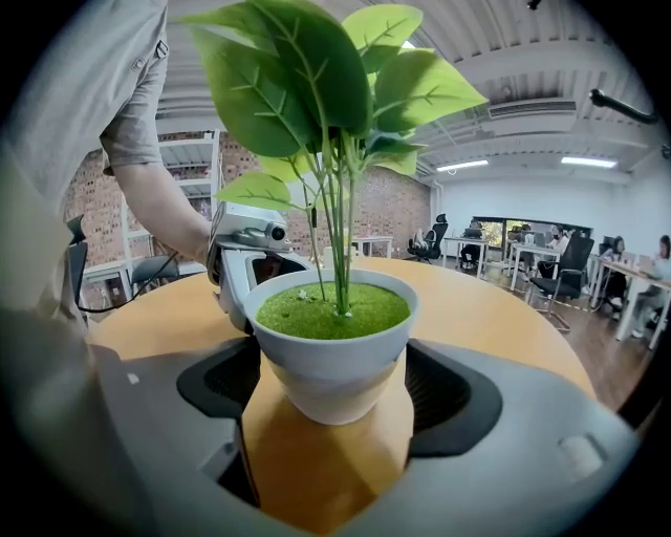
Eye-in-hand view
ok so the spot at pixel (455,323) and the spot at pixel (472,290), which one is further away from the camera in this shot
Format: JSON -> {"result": "spot at pixel (472,290)"}
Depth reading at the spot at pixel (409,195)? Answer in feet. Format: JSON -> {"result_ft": 12.9}
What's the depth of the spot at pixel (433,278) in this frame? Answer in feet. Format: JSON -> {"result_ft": 1.4}
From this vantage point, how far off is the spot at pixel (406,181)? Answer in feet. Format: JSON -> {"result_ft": 12.5}
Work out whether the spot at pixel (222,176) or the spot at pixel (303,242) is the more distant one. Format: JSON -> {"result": "spot at pixel (303,242)"}
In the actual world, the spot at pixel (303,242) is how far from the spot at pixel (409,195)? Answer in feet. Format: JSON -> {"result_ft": 10.9}
